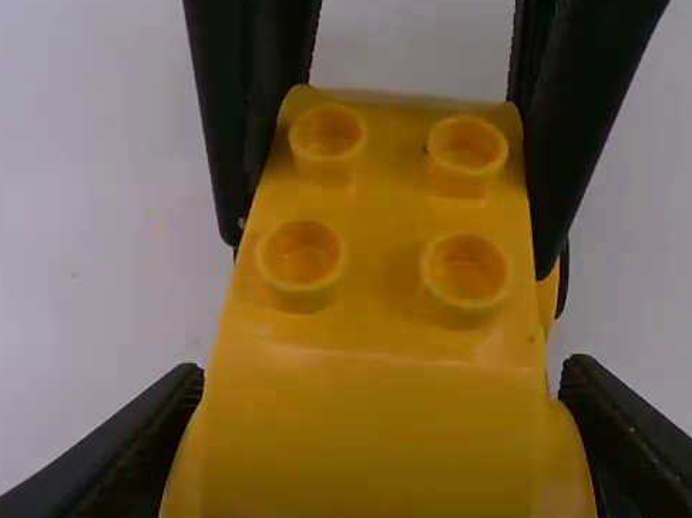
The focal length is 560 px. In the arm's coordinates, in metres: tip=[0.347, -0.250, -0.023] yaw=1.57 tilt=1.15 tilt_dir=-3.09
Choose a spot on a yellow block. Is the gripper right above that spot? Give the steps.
Yellow block: at (375, 394)
Going straight down, the gripper lands at: (382, 391)
Gap right in the picture ≈ 0.004 m
Gap up in the picture ≈ -0.014 m
Picture right, in the arm's axes = (cos(yaw), sin(yaw)) = (cos(1.57), sin(1.57)) = (0.001, 1.000)
Picture up, in the arm's axes = (-sin(yaw), cos(yaw)) = (-1.000, 0.001)
Move = gap right · picture right + gap up · picture up = 0.004 · (0.001, 1.000) + (-0.014) · (-1.000, 0.001) = (0.014, 0.004) m
Goal = tip + move = (0.347, -0.250) + (0.014, 0.004) = (0.361, -0.246) m
Length of the move = √(0.014² + 0.004²) = 0.015 m
Lined up (within 0.02 m)? 0.015 < 0.02, so yes
